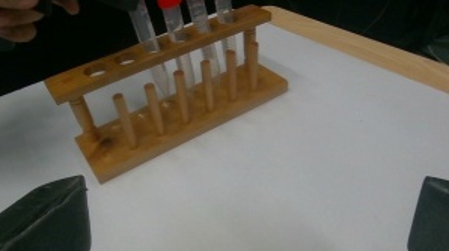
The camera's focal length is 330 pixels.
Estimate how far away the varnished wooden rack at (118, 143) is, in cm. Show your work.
Real size ≈ 20.1 cm
Edges: (82, 127), (254, 41)
Size in pixels = √((254 − 82)² + (127 − 41)²) = 192 px
Distance = focal length × real size / size in pixels = 330 × 20.1 / 192 = 34.5 cm
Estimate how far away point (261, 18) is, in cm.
34.9
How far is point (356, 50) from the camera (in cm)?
48.6
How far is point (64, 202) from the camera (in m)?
0.074
